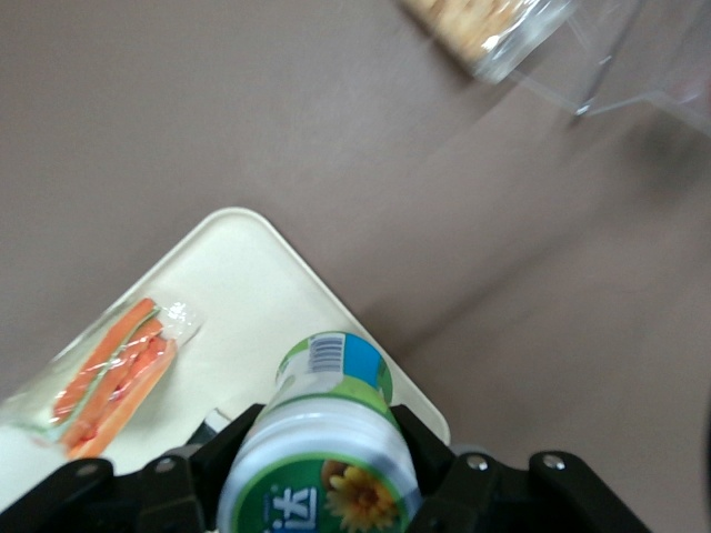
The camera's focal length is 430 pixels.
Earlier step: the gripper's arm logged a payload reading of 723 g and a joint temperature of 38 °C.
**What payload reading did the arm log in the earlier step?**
723 g

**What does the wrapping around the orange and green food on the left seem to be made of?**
Clear plastic

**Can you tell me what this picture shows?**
A black gripper holds a white and green container with a flower on its label over a pale tray with a plastic-wrapped sandwich-like item, while another wrapped item and a clear plastic object sit at the top right of a grey-brown surface.

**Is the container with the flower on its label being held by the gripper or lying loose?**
It is held between the gripper's black fingers.

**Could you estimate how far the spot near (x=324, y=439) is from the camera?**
11.0 centimeters.

